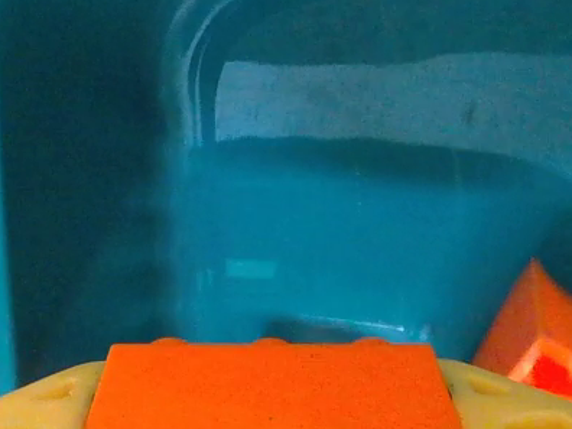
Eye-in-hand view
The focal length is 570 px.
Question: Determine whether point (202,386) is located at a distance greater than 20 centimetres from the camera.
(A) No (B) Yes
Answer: A

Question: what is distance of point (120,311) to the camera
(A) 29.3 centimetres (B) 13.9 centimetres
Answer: B

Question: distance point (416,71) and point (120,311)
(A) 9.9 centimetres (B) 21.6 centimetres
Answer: A

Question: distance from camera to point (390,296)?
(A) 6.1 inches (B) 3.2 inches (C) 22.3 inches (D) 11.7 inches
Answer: A

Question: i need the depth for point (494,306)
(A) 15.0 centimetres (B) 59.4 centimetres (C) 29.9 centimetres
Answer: A

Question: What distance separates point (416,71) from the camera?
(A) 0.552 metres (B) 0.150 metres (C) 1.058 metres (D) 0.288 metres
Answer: B

